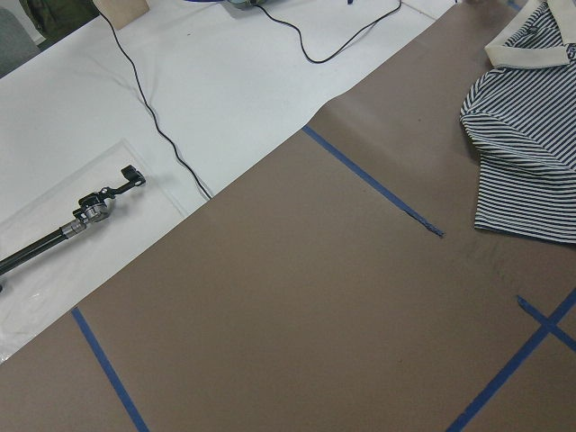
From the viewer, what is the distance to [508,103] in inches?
23.18

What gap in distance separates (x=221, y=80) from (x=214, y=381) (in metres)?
0.59

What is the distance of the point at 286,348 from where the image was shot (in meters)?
0.48

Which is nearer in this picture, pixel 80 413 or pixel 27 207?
pixel 80 413

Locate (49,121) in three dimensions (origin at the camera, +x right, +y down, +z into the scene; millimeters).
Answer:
(-490, -200, 858)

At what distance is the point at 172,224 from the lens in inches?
27.67

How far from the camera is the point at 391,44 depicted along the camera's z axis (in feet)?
2.70

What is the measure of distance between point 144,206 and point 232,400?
394mm

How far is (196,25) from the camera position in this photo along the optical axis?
930 millimetres

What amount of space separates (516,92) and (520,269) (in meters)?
0.27

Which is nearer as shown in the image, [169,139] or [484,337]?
[484,337]

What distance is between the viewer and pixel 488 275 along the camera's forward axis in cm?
48.4

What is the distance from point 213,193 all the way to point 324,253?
274 mm

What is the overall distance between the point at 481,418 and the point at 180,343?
33.8 cm

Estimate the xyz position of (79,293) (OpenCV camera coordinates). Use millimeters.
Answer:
(-333, 120, 667)

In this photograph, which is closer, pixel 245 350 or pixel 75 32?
pixel 245 350

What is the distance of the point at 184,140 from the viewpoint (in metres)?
0.79

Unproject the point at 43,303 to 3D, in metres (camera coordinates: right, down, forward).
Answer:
(-0.391, 0.136, 0.667)

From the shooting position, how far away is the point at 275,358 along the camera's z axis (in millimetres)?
478

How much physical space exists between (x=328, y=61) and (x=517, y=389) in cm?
64.7

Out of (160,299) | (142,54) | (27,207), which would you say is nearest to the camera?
(160,299)

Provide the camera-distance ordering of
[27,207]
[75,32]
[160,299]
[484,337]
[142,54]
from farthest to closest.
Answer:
[75,32] → [142,54] → [27,207] → [160,299] → [484,337]

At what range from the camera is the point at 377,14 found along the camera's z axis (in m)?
0.87
